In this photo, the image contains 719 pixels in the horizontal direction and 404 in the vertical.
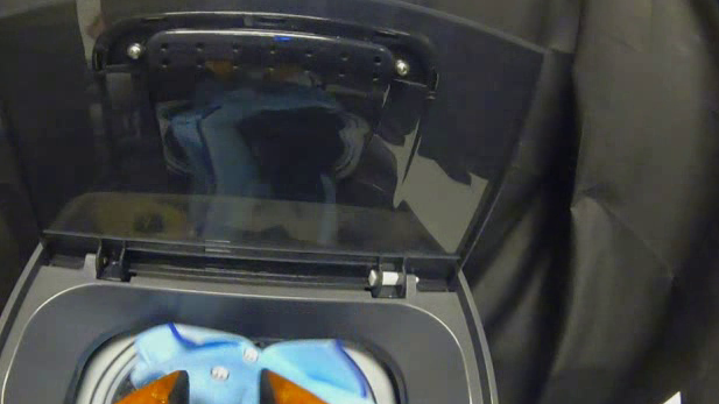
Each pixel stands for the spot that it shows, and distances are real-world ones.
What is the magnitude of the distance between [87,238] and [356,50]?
0.784 feet

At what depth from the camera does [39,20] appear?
124 millimetres

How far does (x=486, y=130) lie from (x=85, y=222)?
0.950 feet

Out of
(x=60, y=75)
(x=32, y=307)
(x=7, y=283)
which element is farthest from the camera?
(x=7, y=283)

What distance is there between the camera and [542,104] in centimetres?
78.9

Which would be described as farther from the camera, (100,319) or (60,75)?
(100,319)

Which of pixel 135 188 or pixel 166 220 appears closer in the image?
pixel 135 188

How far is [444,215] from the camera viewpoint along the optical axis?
0.282 m

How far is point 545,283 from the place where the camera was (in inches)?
33.04

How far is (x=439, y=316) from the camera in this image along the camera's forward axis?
29.1 cm

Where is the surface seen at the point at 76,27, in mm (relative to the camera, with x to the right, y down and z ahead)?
(-133, -110, 136)

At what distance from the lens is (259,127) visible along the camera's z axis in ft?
0.678

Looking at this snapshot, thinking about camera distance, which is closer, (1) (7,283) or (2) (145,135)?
(2) (145,135)

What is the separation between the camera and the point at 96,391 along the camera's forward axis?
7.87 inches

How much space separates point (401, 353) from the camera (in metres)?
0.292

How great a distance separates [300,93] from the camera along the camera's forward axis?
0.196m

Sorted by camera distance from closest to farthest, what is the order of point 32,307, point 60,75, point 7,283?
point 60,75, point 32,307, point 7,283

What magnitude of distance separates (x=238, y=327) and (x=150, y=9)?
24.9 centimetres

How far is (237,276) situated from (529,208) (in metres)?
0.890

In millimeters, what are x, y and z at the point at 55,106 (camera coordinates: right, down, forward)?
(-168, -70, 162)

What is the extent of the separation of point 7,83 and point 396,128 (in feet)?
0.772

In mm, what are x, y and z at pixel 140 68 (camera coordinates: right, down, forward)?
(-107, -84, 164)

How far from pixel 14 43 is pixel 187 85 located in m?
0.108
